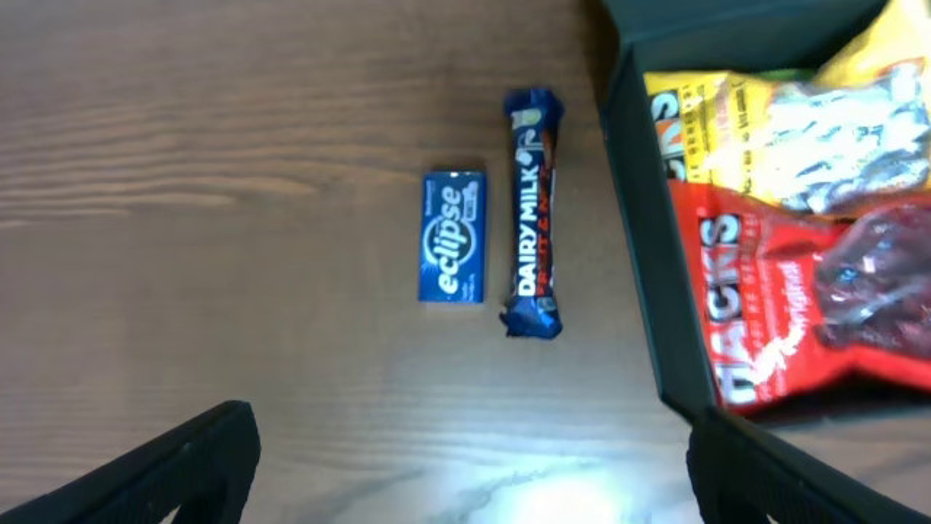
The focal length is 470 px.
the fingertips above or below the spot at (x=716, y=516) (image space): Above.
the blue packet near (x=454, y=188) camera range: 27.9 centimetres.
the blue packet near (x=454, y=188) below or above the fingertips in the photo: Above.
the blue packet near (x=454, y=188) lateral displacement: 0.8 centimetres left.
